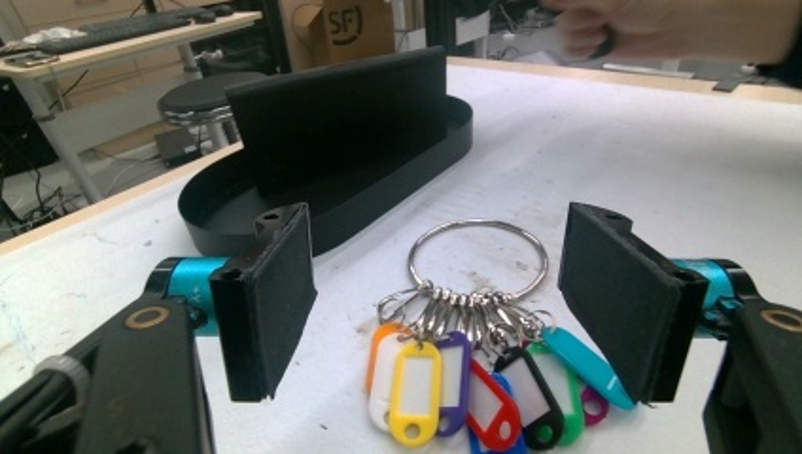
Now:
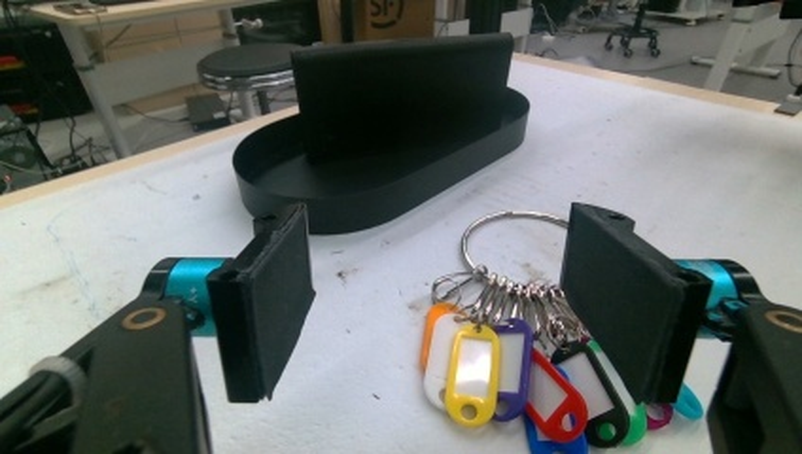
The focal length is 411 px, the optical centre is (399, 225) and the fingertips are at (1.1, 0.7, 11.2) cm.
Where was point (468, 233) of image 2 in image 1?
[416, 248]
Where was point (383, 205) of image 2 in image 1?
[329, 230]
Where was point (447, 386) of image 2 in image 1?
[391, 408]
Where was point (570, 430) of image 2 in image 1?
[507, 438]
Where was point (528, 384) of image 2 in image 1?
[468, 396]
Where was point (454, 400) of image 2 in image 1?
[398, 421]
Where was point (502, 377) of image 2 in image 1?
[443, 392]
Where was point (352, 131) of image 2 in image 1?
[299, 159]
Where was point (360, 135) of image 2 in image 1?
[307, 162]
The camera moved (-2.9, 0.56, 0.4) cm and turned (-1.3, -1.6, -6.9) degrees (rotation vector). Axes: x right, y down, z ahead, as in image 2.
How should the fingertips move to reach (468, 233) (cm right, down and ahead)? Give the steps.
Same point in image 1: (416, 248)
Lens distortion: small
Corrected for the turn = (416, 248) rotated by (1.3, 1.6, 6.9) degrees = (425, 241)
Parallax in x = 425 - 468 = -43 px
Pixels from centre = 425 - 399 = 26 px
Depth = (focal length * move right - pixels from centre * move ahead) / parallax = (411 * (-2.9) - 26 * 0.4) / (-43) = (-1191.9 - 10.4) / (-43) = -1202.3 / (-43) = 28.0 cm
Right of the camera = (x - centre x) * depth / focal length = (468 - 399) * 28.0 / 411 = 4.7 cm
Down from the camera = (y - centre y) * depth / focal length = (233 - 225) * 28.0 / 411 = 0.5 cm
From the fingertips = (right, down, depth) - fingertips = (4.7, 0.5, 28.0) - (1.1, 0.7, 11.2) = (3.6, -0.2, 16.8) cm
Between the fingers? no
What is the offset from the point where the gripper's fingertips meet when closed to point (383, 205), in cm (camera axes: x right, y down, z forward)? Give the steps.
Same point in image 1: (329, 230)
Lens distortion: small
Corrected for the turn = (329, 230) rotated by (1.3, 1.6, 6.9) degrees = (341, 213)
Parallax in x = 341 - 383 = -42 px
Pixels from centre = 341 - 399 = -58 px
Depth = (focal length * move right - pixels from centre * move ahead) / parallax = (411 * (-2.9) - (-58) * 0.4) / (-42) = (-1191.9 - (-23.2)) / (-42) = -1168.7 / (-42) = 27.8 cm
Right of the camera = (x - centre x) * depth / focal length = (383 - 399) * 27.8 / 411 = -1.1 cm
Down from the camera = (y - centre y) * depth / focal length = (205 - 225) * 27.8 / 411 = -1.4 cm
From the fingertips = (right, down, depth) - fingertips = (-1.1, -1.4, 27.8) - (1.1, 0.7, 11.2) = (-2.2, -2.1, 16.6) cm
Between the fingers? no
